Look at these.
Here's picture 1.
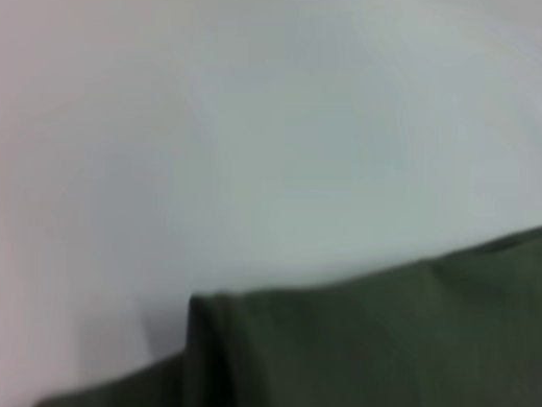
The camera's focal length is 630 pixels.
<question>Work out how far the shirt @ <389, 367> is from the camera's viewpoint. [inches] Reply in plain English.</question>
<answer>About 10.8 inches.</answer>
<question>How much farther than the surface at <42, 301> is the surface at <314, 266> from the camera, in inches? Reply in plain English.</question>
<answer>3.1 inches more distance.</answer>
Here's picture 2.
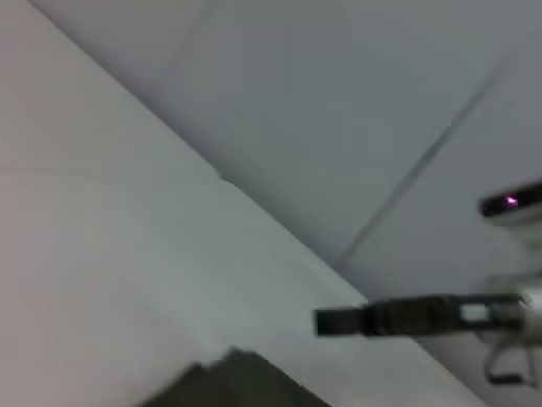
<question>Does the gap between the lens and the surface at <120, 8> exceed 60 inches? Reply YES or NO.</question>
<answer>NO.</answer>
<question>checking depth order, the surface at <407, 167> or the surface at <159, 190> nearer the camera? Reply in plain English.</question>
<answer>Looks like the surface at <159, 190>.</answer>
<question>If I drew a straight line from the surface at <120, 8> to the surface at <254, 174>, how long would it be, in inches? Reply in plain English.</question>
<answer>I'd say 13.4 inches.</answer>
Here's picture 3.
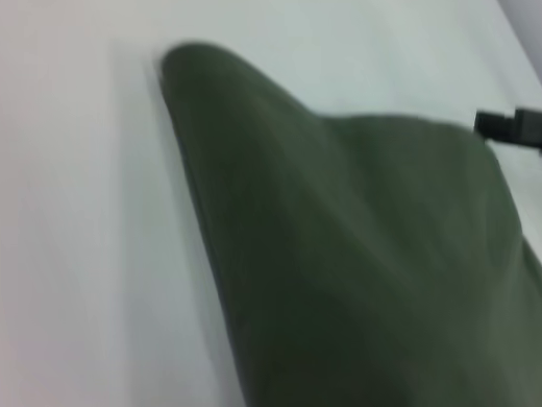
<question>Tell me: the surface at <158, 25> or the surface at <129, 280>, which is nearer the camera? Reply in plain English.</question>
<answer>The surface at <129, 280>.</answer>
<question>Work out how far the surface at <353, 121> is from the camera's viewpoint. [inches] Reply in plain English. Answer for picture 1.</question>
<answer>Around 15.8 inches.</answer>
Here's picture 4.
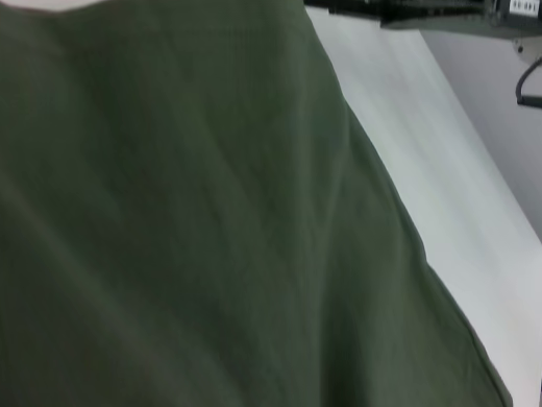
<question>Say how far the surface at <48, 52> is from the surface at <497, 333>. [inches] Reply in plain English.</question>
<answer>15.0 inches</answer>
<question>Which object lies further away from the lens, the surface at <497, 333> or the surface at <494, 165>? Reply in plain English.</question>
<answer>The surface at <494, 165> is further.</answer>
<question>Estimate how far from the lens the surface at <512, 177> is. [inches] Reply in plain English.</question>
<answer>About 30.6 inches.</answer>
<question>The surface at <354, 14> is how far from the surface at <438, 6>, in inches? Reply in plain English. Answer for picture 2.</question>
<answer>approx 4.3 inches</answer>
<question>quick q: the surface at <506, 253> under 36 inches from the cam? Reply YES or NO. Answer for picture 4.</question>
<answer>YES.</answer>
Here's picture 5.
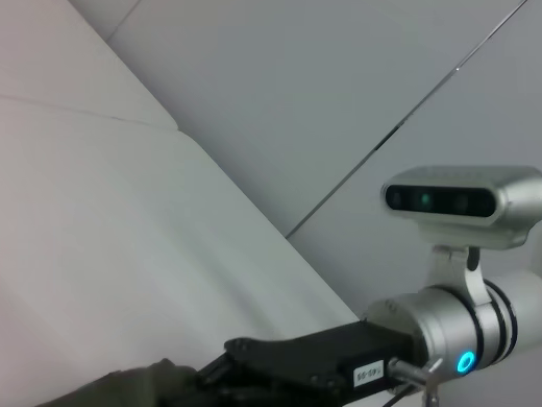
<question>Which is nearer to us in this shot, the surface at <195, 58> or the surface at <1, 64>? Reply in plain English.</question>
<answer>The surface at <1, 64> sits closer.</answer>
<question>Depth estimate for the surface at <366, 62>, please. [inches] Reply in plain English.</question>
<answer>The depth is 32.9 inches.</answer>
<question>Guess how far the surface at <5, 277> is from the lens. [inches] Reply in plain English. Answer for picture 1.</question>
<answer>I'd estimate 8.9 inches.</answer>
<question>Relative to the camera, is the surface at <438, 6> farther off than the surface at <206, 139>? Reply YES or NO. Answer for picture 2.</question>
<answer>NO.</answer>
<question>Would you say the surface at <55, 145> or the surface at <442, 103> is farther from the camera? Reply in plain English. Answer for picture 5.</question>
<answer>It's the surface at <442, 103>.</answer>
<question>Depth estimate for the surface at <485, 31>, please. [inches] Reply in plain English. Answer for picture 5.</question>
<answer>Depth: 31.0 inches.</answer>
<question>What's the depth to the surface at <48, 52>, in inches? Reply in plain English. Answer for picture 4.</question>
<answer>Close to 8.4 inches.</answer>
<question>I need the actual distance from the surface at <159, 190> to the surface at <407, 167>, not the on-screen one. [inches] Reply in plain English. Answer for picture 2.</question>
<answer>About 13.3 inches apart.</answer>
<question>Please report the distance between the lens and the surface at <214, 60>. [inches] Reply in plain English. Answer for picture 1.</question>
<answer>It's about 14.3 inches away.</answer>
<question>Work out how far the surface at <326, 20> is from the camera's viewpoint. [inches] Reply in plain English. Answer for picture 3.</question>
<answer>Around 16.5 inches.</answer>
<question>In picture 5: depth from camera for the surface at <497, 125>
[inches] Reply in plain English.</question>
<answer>31.1 inches or so.</answer>
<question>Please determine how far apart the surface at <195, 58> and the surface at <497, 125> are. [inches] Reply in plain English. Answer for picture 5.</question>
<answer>Roughly 16.5 inches.</answer>
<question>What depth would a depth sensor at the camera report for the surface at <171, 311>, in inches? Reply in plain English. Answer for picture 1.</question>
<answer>The camera is 9.9 inches from the surface at <171, 311>.</answer>
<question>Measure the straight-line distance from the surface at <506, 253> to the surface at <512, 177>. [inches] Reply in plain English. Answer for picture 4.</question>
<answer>Roughly 8.2 inches in a straight line.</answer>
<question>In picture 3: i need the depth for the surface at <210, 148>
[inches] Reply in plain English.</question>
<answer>Depth: 9.8 inches.</answer>
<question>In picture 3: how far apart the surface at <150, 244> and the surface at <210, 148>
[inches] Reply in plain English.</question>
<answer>1.9 inches</answer>
